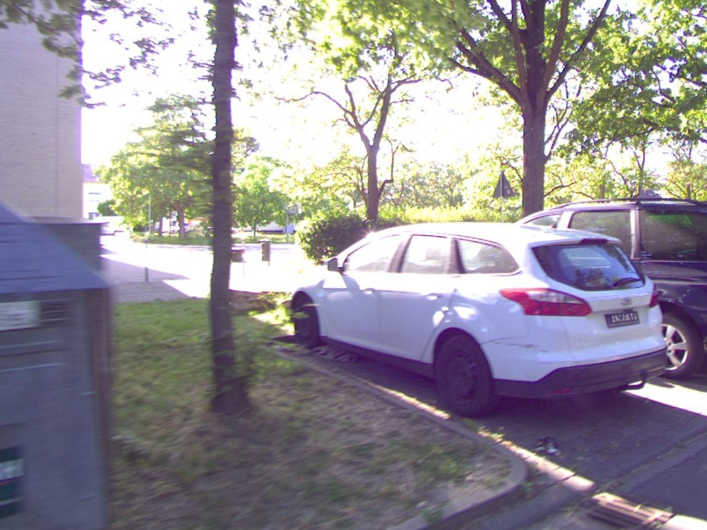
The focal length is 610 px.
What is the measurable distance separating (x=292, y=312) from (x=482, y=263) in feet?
10.2

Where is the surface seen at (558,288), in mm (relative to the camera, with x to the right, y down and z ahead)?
(1464, 162, 4232)

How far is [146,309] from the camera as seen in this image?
9489mm

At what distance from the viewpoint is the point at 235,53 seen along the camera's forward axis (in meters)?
4.31

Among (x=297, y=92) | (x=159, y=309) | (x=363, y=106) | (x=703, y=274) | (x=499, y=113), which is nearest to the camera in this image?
(x=703, y=274)

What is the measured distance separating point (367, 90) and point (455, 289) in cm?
1595

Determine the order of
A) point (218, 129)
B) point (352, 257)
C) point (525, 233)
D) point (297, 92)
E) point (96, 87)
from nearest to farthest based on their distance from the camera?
1. point (218, 129)
2. point (525, 233)
3. point (352, 257)
4. point (96, 87)
5. point (297, 92)

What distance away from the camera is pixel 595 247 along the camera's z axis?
4597mm

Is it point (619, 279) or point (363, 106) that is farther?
point (363, 106)

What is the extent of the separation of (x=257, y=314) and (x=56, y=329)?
2.51 meters

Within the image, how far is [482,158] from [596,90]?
6032 mm

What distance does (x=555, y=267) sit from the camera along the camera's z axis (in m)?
4.33

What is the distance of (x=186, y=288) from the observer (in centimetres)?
1342

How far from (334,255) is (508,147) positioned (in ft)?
62.5

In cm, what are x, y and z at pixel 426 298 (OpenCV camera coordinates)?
(63, 27, 519)

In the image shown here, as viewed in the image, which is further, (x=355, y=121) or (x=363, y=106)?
(x=363, y=106)

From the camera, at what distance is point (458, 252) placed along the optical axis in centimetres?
505

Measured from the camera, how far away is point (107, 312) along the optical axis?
9168 mm

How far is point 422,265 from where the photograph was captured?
5.38 metres

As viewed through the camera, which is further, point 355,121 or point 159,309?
point 355,121

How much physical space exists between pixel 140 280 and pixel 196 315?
22.3 ft

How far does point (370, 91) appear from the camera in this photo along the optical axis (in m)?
20.0

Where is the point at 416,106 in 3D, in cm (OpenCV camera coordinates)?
(227, -546, 2130)
